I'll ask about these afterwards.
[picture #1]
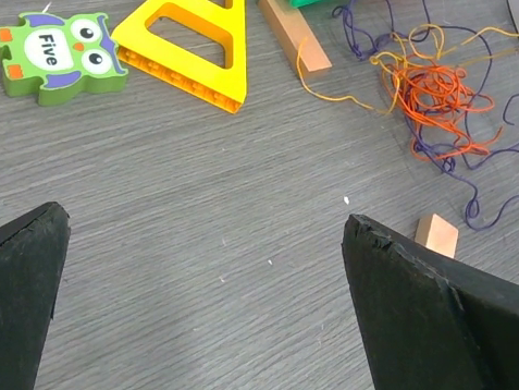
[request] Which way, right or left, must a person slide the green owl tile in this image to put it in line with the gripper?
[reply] right
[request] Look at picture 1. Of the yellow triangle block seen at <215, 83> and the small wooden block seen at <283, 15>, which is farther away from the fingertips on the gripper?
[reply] small wooden block
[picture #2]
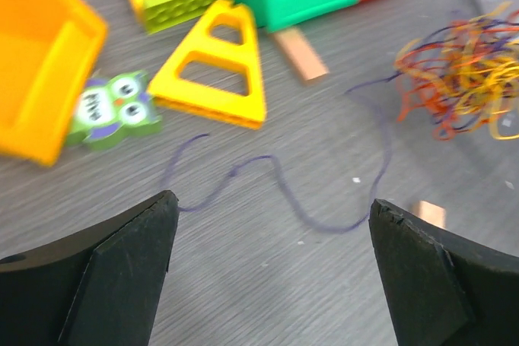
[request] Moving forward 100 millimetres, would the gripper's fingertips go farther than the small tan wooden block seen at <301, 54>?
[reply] No
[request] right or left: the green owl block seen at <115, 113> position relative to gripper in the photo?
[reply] left
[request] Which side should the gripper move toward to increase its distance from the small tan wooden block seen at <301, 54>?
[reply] left
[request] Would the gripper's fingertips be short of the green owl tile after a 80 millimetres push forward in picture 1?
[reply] Yes
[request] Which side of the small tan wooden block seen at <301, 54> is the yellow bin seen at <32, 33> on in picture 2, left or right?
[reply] left
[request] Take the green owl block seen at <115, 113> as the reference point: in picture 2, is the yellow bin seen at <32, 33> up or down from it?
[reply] up
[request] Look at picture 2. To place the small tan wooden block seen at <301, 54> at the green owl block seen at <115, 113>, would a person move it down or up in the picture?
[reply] down
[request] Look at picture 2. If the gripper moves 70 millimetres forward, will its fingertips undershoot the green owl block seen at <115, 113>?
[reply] Yes
